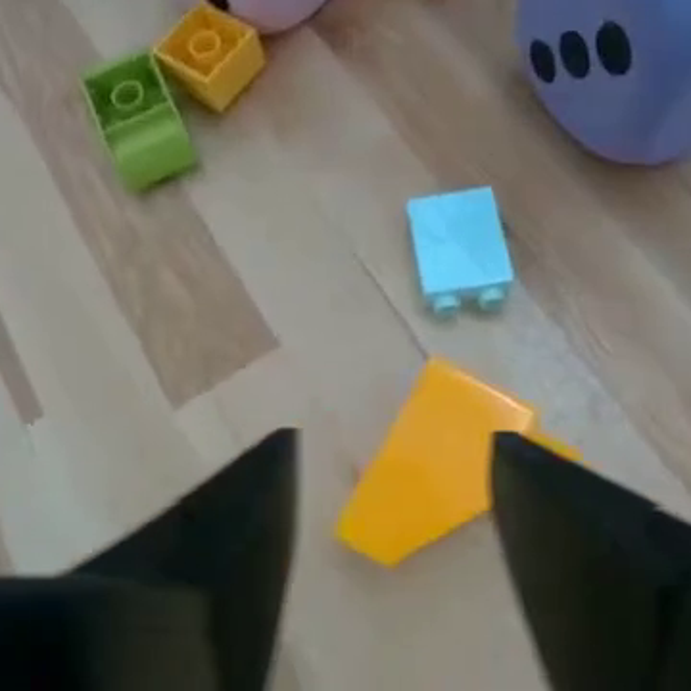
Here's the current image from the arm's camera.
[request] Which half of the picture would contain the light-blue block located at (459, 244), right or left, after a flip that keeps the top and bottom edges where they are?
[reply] Left
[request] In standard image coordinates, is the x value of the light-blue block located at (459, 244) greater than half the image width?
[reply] Yes
